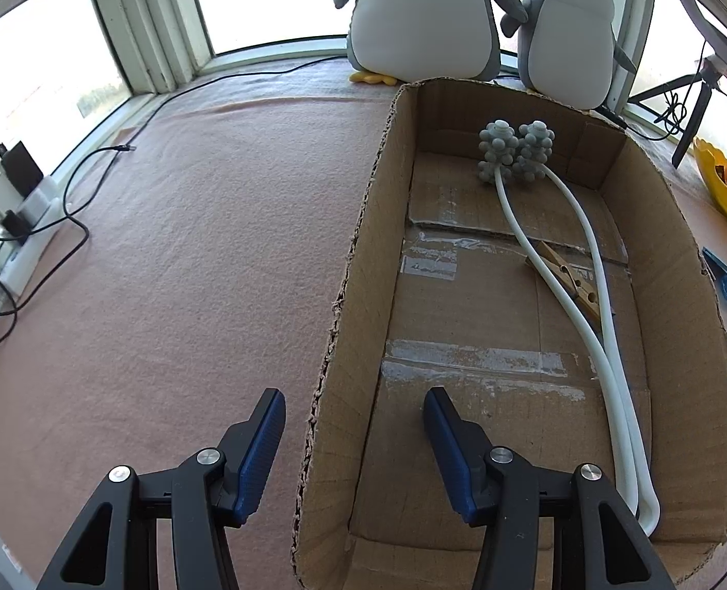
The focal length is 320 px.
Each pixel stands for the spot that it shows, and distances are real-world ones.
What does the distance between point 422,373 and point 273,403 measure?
0.214 feet

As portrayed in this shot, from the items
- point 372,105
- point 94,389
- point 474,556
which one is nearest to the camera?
point 474,556

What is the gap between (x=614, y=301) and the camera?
0.15 meters

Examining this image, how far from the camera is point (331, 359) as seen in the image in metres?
0.08

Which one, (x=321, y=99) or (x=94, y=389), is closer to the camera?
(x=94, y=389)

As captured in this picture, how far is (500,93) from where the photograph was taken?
0.17m

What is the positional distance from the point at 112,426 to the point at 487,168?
275 mm

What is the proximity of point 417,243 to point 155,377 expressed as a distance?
16.4 cm

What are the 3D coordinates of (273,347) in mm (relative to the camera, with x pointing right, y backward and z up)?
(-44, -151, -25)

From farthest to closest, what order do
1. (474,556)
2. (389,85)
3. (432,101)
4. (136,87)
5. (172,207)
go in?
(136,87) → (389,85) → (172,207) → (432,101) → (474,556)

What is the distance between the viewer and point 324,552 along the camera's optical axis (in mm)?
70

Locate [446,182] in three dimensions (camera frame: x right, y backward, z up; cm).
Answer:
(5.5, -19.6, 7.4)

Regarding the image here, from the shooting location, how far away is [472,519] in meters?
0.06

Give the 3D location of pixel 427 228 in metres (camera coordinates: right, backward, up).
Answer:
(0.037, -0.178, 0.038)

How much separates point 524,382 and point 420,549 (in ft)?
0.28

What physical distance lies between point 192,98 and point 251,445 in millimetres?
486

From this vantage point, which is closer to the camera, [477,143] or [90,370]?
[90,370]

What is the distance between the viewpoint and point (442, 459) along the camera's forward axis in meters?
0.09

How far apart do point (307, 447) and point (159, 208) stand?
0.24m

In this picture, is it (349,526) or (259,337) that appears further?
(259,337)

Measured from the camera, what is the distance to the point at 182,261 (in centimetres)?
18.4

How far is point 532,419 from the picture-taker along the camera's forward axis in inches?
4.72

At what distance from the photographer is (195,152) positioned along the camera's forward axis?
25.6 cm
